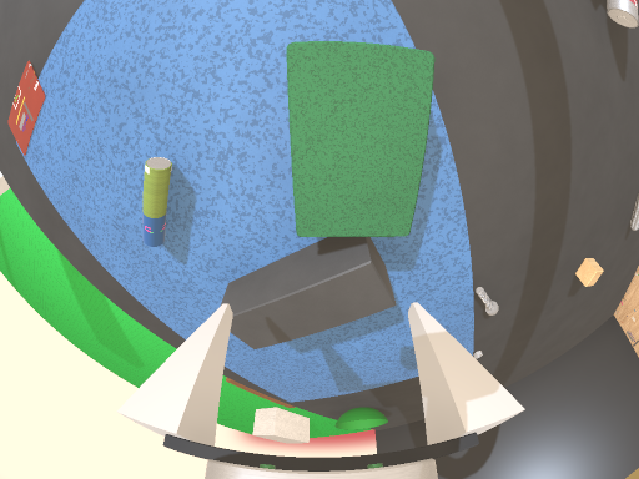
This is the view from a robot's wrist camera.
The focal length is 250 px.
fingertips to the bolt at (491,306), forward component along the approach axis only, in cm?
5.1
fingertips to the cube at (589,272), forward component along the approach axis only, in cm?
4.1
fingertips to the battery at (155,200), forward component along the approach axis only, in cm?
4.3
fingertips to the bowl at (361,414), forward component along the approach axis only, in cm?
4.1
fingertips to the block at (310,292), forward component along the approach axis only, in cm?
1.8
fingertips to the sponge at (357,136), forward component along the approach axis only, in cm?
2.9
